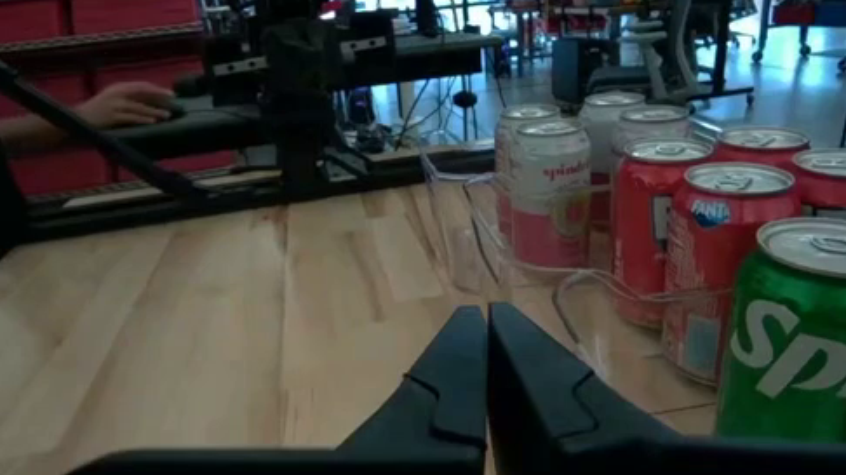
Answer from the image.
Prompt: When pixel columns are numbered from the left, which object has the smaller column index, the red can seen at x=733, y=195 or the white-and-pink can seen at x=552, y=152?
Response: the white-and-pink can

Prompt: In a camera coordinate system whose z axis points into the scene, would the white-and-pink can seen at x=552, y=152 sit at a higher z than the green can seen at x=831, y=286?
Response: yes

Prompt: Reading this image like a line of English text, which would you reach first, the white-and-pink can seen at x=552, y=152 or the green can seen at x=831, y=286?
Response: the white-and-pink can

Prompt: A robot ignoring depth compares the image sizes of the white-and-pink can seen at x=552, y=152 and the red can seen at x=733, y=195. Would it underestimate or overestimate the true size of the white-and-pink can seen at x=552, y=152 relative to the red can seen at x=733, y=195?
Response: underestimate

